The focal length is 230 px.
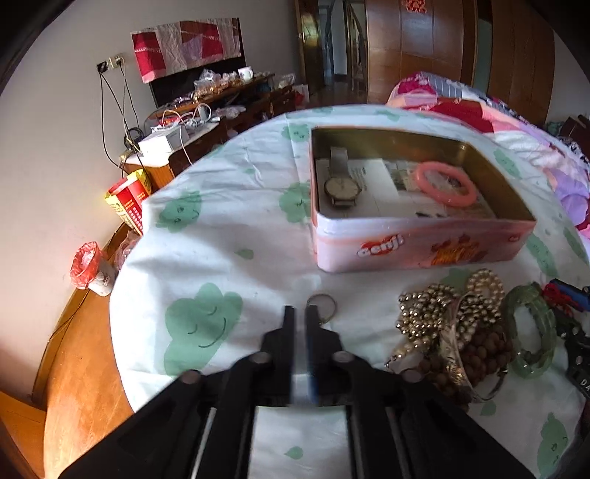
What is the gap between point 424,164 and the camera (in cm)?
22.0

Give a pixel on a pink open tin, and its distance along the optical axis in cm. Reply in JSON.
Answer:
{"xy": [424, 236], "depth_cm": 12.3}

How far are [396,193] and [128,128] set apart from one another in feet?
4.584

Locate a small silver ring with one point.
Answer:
(323, 304)

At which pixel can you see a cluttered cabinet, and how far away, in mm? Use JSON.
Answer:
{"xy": [207, 111], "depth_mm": 925}

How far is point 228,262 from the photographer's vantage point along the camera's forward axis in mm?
152

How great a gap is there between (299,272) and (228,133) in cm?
133.4

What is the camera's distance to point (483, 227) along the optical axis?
0.114 metres

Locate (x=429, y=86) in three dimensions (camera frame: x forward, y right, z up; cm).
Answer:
(81.9, 71.3, 90.5)

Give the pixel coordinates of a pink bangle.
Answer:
[446,182]

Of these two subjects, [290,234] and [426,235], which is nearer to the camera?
[426,235]

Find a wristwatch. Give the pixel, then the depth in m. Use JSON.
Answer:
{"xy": [341, 188], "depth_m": 0.188}

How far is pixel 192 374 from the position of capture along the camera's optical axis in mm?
67

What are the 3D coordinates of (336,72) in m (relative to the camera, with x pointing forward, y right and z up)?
(3.535, 0.802, 3.769)

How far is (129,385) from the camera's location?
0.105 metres

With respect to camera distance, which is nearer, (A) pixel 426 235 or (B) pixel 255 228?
(A) pixel 426 235

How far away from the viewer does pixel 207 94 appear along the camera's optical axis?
0.959m

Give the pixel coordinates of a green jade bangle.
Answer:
(531, 332)

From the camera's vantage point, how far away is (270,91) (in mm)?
1363

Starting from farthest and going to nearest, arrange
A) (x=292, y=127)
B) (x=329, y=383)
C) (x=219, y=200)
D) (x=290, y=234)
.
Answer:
1. (x=292, y=127)
2. (x=219, y=200)
3. (x=290, y=234)
4. (x=329, y=383)

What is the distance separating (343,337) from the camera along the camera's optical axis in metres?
0.122

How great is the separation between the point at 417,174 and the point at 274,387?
23.7 centimetres

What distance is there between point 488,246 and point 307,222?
0.489ft
